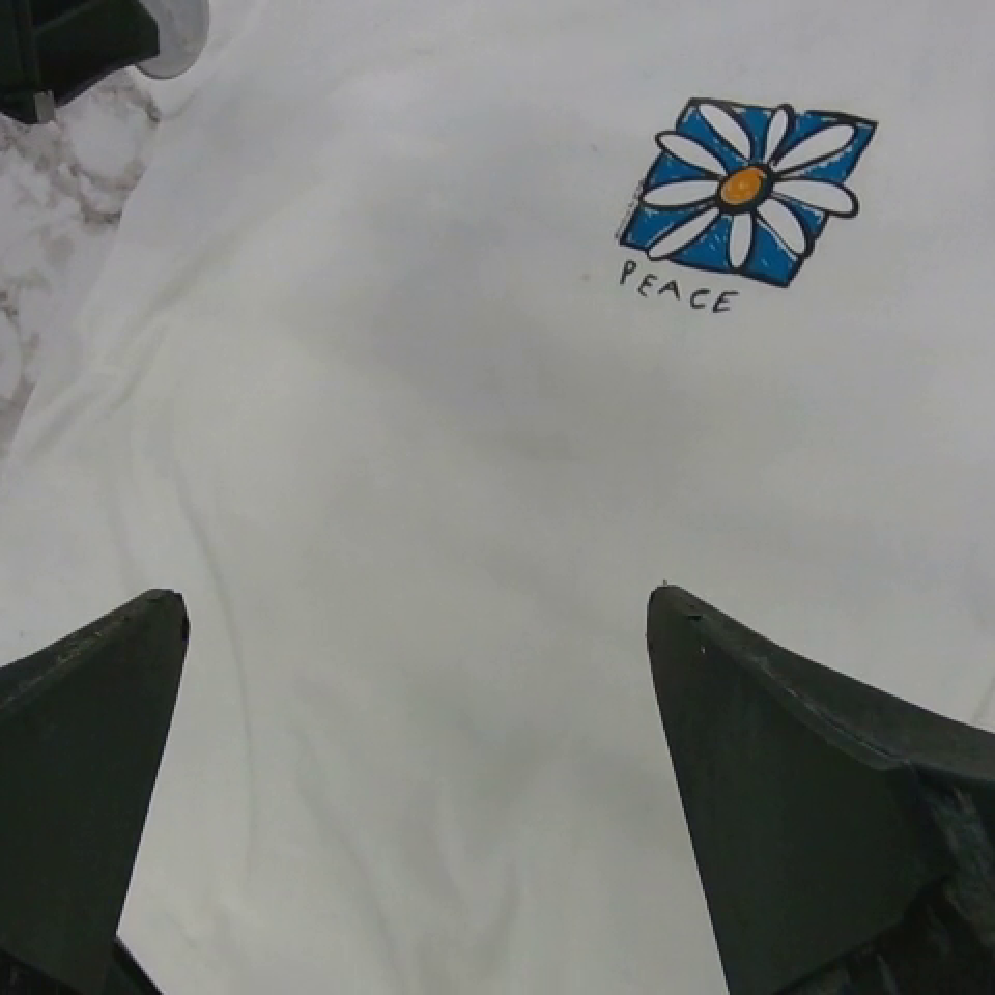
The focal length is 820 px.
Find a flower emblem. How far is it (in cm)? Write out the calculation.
Location: (741, 191)
Edges: (651, 168), (856, 209)
Span in the image = √((856 - 651)² + (209 - 168)²) = 209 px
Actual span ≈ 8.2 cm
Distance = focal length · actual span / span in the image = 820 · 8.2 / 209 = 32.2 cm
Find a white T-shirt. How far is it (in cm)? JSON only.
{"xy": [506, 316], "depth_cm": 35.5}
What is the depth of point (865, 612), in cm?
26.8
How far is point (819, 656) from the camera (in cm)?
27.3
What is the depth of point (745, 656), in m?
0.106
